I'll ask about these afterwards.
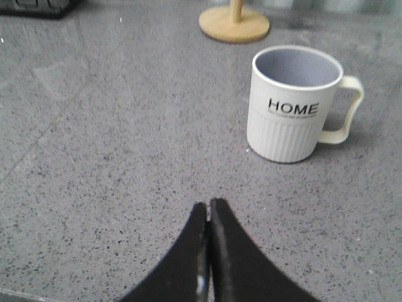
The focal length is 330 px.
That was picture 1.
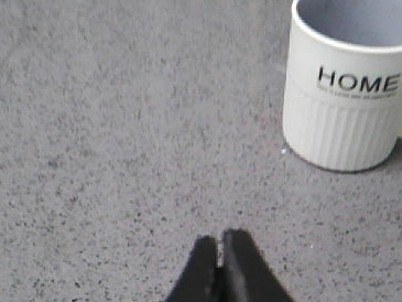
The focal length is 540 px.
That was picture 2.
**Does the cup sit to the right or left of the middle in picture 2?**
right

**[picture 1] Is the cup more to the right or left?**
right

